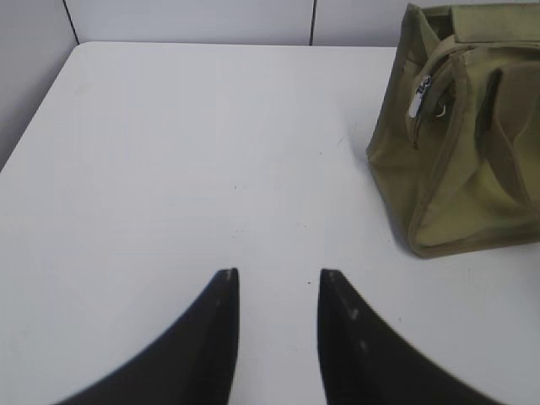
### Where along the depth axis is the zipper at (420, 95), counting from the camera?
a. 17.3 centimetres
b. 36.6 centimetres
b.

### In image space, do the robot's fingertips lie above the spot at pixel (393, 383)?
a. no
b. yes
b.

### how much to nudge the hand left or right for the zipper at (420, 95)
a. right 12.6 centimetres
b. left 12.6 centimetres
a.

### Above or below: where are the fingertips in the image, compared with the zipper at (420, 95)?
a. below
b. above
a.

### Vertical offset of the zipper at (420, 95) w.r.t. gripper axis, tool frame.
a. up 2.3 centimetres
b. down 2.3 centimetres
a.

